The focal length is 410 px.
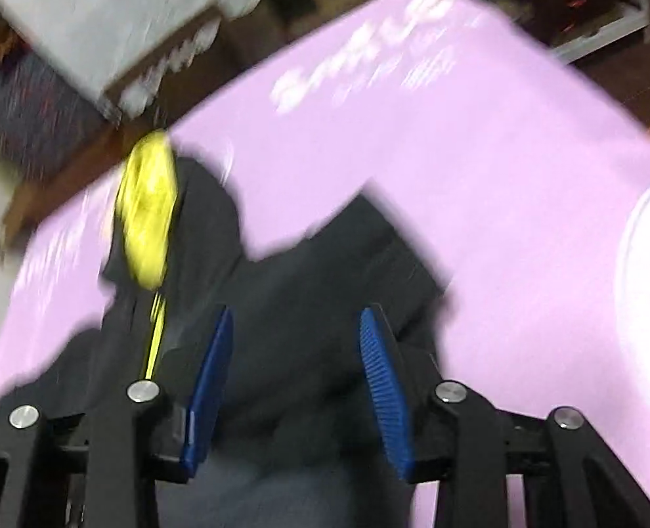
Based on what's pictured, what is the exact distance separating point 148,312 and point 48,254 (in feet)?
1.403

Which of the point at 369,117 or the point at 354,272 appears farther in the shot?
the point at 369,117

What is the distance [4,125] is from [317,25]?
1.178 meters

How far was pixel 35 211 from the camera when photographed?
1.236 m

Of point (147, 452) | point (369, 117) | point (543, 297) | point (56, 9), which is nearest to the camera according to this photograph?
point (147, 452)

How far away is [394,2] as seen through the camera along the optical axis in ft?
1.393

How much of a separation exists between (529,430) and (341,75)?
1.347ft

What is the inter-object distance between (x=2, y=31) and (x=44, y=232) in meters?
1.093

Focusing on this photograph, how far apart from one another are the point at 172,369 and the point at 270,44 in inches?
43.09

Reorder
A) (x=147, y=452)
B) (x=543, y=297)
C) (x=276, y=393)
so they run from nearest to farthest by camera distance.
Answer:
(x=147, y=452)
(x=543, y=297)
(x=276, y=393)

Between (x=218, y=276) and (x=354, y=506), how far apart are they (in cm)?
20.0

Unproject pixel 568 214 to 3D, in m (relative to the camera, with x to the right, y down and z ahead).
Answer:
(0.141, -0.024, 0.203)

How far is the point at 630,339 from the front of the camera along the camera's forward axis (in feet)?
0.499

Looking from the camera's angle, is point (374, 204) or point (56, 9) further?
point (56, 9)

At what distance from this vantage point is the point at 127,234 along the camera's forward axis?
15.68 inches

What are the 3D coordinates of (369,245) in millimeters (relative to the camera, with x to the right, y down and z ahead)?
(27, -11, 243)

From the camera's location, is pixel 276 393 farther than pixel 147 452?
Yes

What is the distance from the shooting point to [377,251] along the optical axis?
240 mm

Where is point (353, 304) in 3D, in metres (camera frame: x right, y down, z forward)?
(0.016, 0.023, 0.230)

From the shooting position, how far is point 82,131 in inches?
45.88

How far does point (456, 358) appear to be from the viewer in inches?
7.92

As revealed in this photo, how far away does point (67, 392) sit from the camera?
334 mm

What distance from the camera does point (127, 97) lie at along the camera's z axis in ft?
2.519
